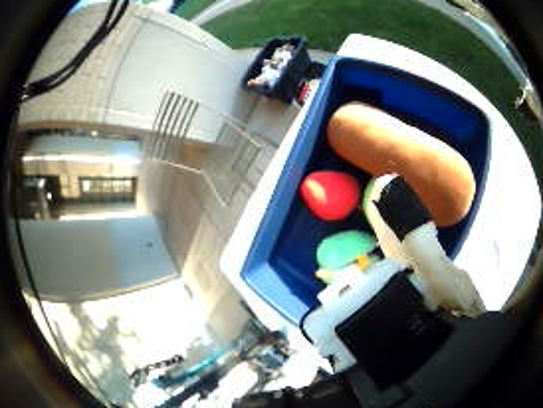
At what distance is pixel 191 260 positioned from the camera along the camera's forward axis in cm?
231.8

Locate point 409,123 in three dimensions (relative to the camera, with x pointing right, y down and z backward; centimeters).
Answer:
(21.8, -12.2, -15.8)

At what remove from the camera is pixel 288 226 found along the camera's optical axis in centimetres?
28.2

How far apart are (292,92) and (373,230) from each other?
3.943 ft

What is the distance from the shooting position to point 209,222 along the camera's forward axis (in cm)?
186.0

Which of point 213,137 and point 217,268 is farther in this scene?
point 217,268

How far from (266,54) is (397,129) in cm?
142.4

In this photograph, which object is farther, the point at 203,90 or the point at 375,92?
the point at 203,90

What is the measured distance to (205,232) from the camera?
6.375ft

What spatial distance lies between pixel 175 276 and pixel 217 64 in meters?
3.656

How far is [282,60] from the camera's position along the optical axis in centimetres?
82.6

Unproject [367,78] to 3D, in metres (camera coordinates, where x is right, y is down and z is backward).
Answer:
(0.133, -0.172, -0.139)

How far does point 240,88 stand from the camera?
3.554 feet

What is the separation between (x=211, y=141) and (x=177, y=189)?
169.6cm

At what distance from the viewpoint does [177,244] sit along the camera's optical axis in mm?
2619

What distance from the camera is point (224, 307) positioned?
191.6 centimetres

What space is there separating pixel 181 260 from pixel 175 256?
0.321 metres

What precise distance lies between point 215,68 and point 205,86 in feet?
0.536

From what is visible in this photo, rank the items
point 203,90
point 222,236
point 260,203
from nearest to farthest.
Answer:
point 260,203, point 203,90, point 222,236

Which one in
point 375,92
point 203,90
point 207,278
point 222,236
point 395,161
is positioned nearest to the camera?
point 395,161

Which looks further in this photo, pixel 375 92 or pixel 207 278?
pixel 207 278

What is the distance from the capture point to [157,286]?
2.384 meters

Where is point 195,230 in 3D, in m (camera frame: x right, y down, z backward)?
(-1.135, 0.414, -2.110)
